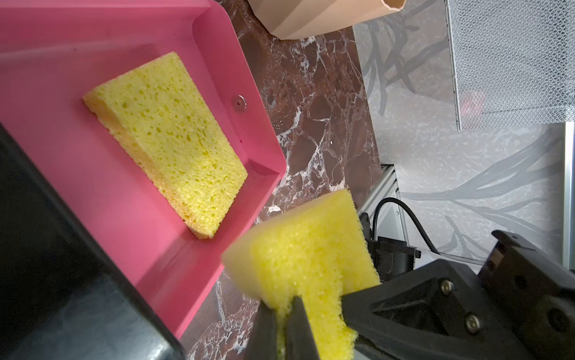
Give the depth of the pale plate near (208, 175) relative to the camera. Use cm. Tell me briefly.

I can't find the pale plate in this picture.

Where in the image can you see the pink drawer?

(41, 40)

